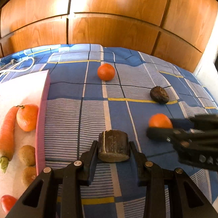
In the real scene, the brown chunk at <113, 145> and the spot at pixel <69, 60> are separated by 28 centimeters, point to point.
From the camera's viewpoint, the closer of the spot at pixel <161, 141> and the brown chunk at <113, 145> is the brown chunk at <113, 145>.
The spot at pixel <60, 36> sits 31 centimeters from the camera.
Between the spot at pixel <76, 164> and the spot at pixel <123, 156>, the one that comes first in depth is the spot at pixel <76, 164>.
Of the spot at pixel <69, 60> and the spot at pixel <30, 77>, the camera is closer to the spot at pixel <30, 77>.
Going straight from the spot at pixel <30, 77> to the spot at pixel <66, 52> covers 19 centimeters.
